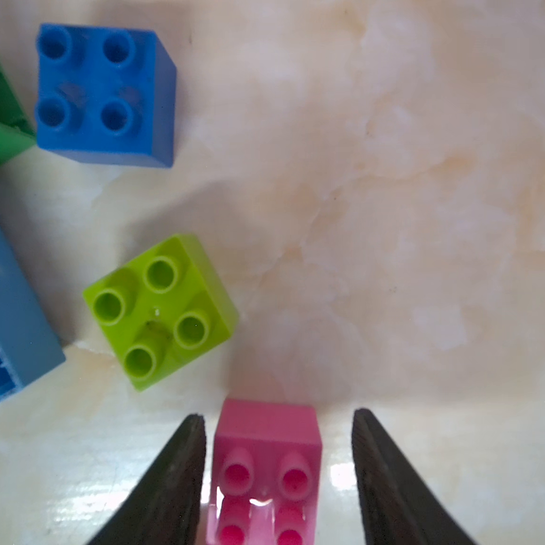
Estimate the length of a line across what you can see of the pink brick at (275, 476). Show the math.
True size ≈ 3.2 cm
Endpoints: (211, 470), (319, 481)
Apparent size = √((319 - 211)² + (481 - 470)²) = 109 px
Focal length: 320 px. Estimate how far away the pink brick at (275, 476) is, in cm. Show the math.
Depth = focal length · true size / apparent size = 320 · 3.2 / 109 = 9.4 cm
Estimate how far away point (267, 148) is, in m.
0.107
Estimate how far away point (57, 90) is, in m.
0.086
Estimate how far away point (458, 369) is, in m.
0.112
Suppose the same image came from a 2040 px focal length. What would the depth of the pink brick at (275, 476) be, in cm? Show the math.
Depth = focal length · true size / apparent size = 2040 · 3.2 / 109 = 59.9 cm
